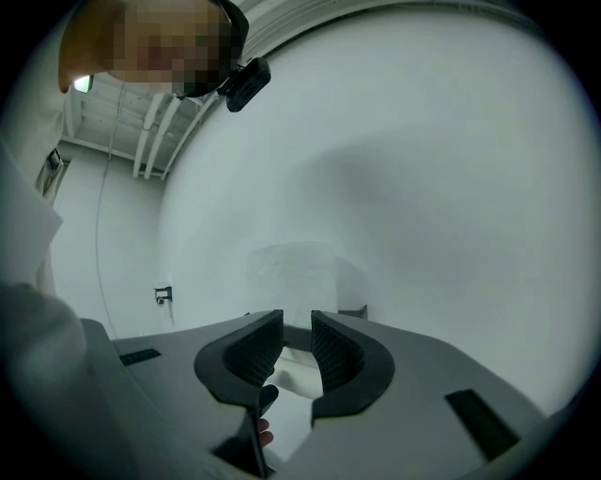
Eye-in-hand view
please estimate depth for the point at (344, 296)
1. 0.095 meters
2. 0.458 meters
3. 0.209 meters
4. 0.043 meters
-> 3.
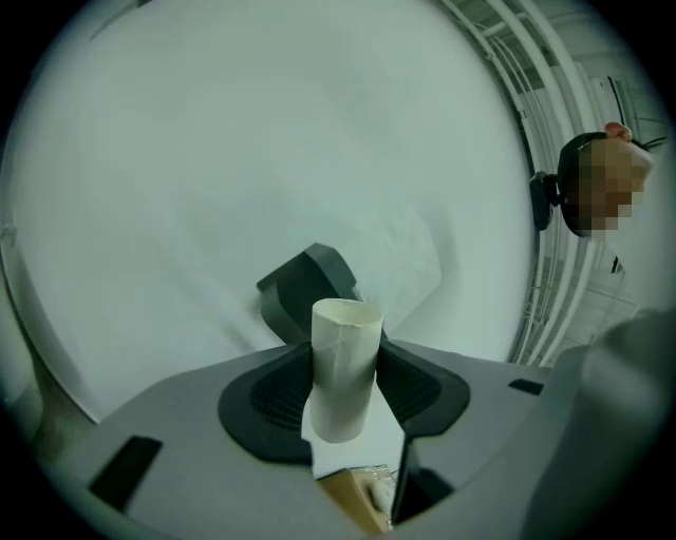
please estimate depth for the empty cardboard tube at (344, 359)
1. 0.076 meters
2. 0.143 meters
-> 1.
